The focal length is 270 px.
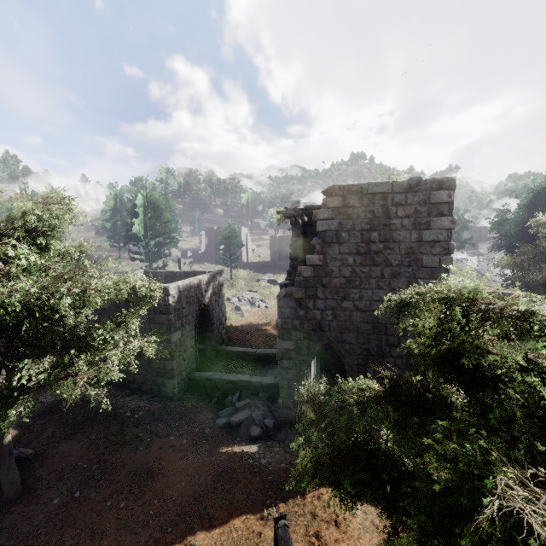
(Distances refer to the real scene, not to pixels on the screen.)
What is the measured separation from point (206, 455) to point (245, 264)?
3813 cm

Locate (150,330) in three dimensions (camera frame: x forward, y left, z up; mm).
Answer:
(12109, 5430, -2554)

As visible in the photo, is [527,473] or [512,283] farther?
[512,283]

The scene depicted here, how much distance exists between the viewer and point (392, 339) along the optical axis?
32.4ft

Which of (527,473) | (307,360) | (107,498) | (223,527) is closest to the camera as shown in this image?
(527,473)

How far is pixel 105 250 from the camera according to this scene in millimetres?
53219

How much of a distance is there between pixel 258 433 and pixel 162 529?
13.8 ft

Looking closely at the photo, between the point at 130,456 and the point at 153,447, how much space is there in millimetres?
698

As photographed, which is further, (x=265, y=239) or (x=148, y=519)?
(x=265, y=239)

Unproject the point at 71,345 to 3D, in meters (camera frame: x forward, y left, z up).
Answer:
(6.98, 5.16, -1.86)

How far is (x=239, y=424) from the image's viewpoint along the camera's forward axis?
11.1 metres

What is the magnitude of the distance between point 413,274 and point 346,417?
665cm

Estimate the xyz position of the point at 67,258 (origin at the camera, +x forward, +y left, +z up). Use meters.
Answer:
(8.68, 6.52, 0.45)

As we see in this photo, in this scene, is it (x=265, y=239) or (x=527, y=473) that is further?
(x=265, y=239)

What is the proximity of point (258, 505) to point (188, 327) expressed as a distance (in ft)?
25.4

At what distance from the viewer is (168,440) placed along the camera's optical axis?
9.84m

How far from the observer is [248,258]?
51.6 metres

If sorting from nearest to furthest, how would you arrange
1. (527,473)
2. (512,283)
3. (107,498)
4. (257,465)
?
(527,473)
(107,498)
(257,465)
(512,283)

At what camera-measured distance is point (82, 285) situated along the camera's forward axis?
23.5ft

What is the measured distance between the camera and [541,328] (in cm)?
272

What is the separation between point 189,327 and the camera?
13414mm

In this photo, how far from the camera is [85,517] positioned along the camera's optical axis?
7184 millimetres

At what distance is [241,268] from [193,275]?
27.9 meters
